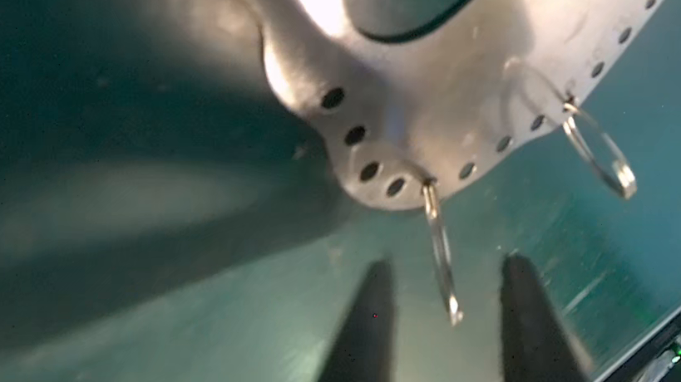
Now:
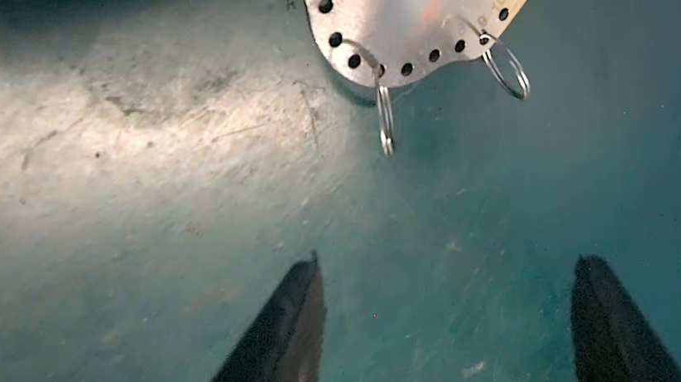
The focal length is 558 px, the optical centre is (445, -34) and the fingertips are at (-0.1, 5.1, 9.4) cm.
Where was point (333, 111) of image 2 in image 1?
[357, 247]
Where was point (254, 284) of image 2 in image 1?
out of view
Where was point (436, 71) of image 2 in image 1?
[503, 160]
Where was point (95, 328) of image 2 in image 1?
out of view
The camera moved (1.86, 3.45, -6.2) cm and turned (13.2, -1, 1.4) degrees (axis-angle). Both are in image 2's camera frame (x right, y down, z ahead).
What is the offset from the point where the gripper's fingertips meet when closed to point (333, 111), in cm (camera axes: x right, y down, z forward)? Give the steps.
Match in image 1: (357, 247)
Lens distortion: small
With the camera's turn undone = (357, 247) rotated by (-13.2, 1, -1.4) degrees = (363, 434)
Parallax in y = 434 - 111 = 323 px
Pixels from centre = 434 - (-34) = 468 px
Depth = (focal length * move down - pixels from centre * move ahead) / parallax = (558 * 3.45 - 468 * (-6.2)) / 323 = (1925.1 - (-2901.6)) / 323 = 4826.7 / 323 = 14.9 cm
Right of the camera ≈ -3.0 cm
Down from the camera ≈ 3.6 cm
From the fingertips = (right, down, depth) - fingertips = (-3.0, 3.6, 14.9) - (-0.1, 5.1, 9.4) = (-2.9, -1.5, 5.5) cm
Between the fingers? no
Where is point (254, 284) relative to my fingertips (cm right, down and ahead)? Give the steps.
Match in image 1: out of view, so can't triangulate
Depth ≈ 15.6 cm
Right of the camera ≈ -5.3 cm
Down from the camera ≈ 8.2 cm
From the fingertips = (right, down, depth) - fingertips = (-5.3, 8.2, 15.6) - (-0.1, 5.1, 9.4) = (-5.2, 3.1, 6.2) cm
Between the fingers? no
